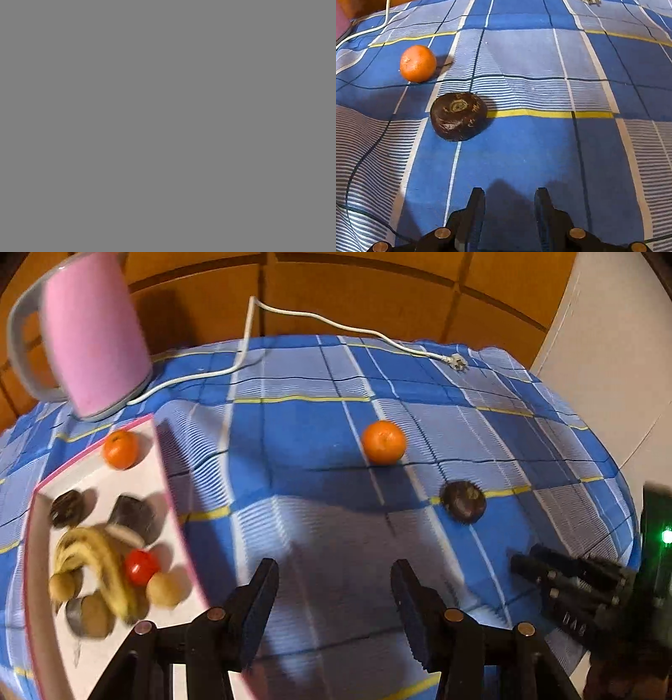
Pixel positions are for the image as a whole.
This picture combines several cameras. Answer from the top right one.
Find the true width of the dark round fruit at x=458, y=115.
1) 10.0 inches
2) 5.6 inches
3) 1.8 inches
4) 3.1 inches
3) 1.8 inches
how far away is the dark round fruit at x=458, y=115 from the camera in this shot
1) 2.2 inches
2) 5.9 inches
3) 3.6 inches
2) 5.9 inches
